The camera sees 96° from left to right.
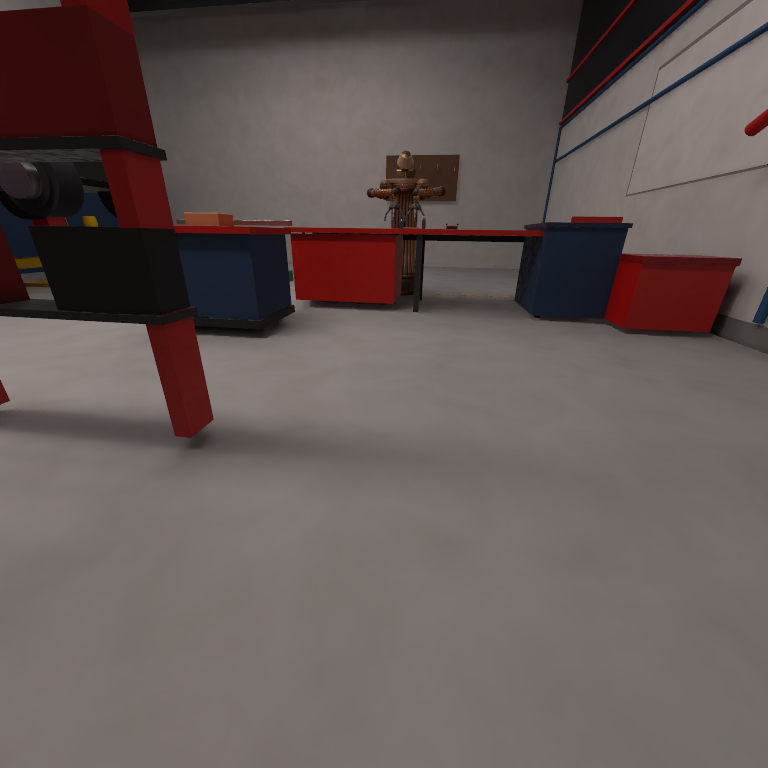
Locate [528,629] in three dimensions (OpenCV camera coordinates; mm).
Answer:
(317, 539, 756)

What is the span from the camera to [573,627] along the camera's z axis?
76.1 cm

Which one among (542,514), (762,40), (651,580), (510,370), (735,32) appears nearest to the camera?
(651,580)

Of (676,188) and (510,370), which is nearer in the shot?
(510,370)

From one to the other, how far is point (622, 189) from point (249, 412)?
599.0 cm

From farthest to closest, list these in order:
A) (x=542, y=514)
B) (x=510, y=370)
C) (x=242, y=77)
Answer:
1. (x=242, y=77)
2. (x=510, y=370)
3. (x=542, y=514)

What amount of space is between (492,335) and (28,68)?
2842mm

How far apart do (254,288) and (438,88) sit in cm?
838.3

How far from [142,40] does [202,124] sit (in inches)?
83.10

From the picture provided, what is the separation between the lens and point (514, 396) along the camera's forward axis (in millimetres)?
1858

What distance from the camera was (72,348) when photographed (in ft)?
8.180

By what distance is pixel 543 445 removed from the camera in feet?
4.673

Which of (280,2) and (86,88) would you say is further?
(280,2)

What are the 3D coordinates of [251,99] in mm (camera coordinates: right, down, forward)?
(-3300, -7086, 8571)

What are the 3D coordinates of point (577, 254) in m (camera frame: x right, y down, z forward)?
(1.842, -1.232, 3.275)

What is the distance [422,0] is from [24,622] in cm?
1112.6

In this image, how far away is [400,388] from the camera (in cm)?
193.2

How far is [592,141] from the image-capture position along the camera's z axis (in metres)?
6.066

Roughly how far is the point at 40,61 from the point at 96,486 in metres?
1.223

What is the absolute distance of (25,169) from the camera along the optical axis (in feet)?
10.692

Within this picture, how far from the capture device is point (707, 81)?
3.439m

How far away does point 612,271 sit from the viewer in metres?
3.288

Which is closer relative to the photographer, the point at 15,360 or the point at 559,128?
the point at 15,360
